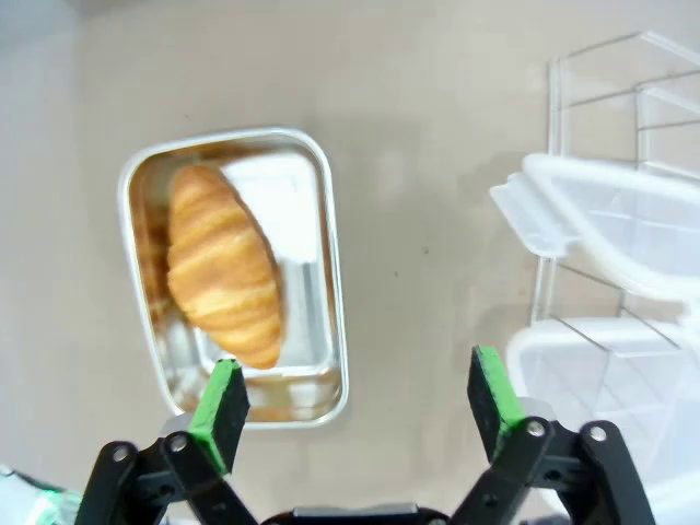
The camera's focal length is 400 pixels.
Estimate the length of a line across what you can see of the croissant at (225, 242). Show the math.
Physical size ≈ 11.6 cm
Edges: (225, 178), (225, 350)
Apparent size = 350 − 178 = 172 px
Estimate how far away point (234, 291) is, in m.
0.236
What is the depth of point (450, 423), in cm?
31.4
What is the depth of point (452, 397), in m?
0.307
